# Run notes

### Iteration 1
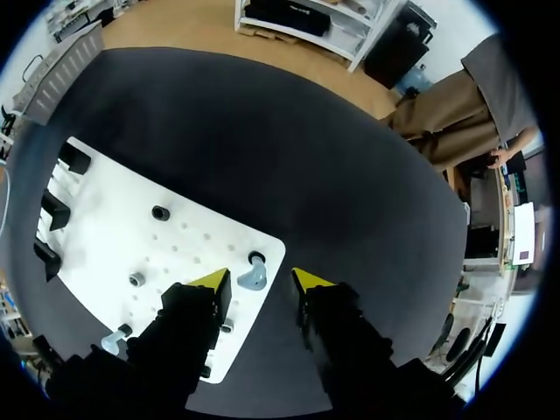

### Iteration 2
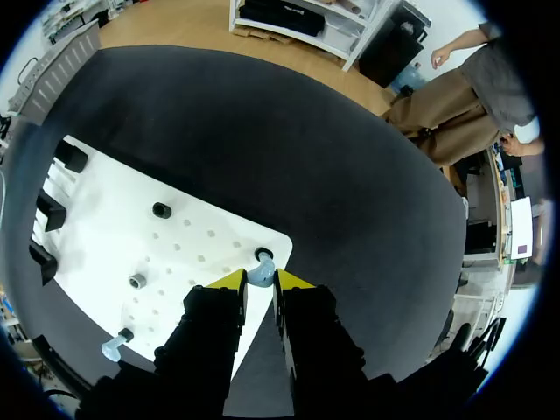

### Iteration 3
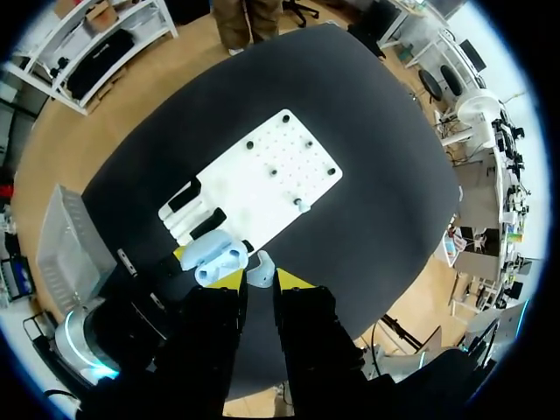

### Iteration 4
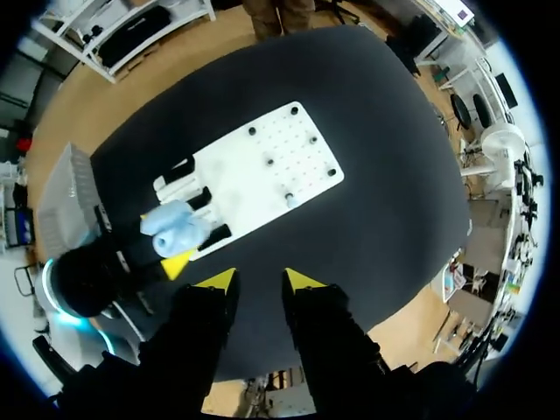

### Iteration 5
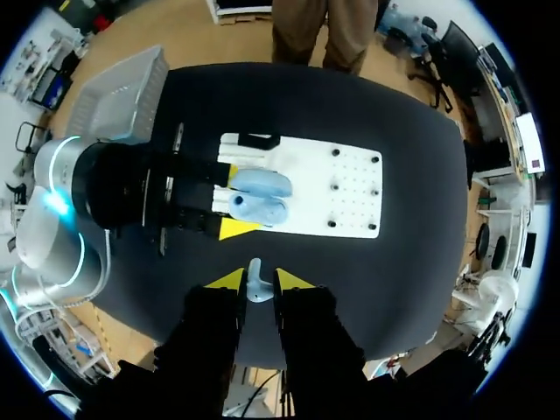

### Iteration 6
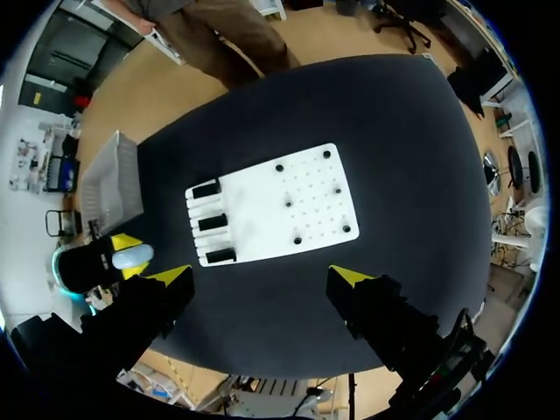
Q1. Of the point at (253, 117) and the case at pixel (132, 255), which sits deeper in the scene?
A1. The point at (253, 117).

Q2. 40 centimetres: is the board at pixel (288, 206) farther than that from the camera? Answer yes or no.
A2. No.

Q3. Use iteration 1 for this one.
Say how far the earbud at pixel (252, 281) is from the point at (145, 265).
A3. 9.4 centimetres.

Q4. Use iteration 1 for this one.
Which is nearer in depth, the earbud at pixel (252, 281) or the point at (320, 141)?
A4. The earbud at pixel (252, 281).

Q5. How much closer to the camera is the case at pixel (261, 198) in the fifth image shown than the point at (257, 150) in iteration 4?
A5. 14.2 centimetres.

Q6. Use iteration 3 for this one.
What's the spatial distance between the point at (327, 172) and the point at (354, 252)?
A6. 15.9 centimetres.

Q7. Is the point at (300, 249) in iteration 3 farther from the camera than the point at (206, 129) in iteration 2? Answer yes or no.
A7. Yes.

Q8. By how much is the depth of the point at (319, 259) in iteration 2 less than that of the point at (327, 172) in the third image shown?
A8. 16.2 centimetres.

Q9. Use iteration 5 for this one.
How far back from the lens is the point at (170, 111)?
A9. 31.4 centimetres.

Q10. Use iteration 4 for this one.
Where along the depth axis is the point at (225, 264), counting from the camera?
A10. 29.4 centimetres.

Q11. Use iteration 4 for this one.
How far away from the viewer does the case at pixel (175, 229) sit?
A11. 13.4 centimetres.

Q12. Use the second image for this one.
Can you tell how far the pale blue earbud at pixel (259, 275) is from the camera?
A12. 9.8 centimetres.

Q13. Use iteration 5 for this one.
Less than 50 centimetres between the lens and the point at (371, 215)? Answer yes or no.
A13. Yes.

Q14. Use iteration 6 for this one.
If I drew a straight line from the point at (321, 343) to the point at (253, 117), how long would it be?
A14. 46.3 centimetres.

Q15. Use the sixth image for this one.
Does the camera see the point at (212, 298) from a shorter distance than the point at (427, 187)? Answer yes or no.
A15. No.

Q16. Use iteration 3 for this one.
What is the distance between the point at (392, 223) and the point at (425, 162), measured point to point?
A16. 20.1 centimetres.

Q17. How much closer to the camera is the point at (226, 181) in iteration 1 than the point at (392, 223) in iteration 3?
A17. 17.3 centimetres.

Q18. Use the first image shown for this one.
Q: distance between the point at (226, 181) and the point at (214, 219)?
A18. 3.3 centimetres.

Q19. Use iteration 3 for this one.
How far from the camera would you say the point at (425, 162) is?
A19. 33.6 centimetres.

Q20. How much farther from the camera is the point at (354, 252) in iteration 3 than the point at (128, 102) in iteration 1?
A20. 16.8 centimetres.

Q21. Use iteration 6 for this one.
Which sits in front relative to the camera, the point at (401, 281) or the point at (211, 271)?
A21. The point at (401, 281).

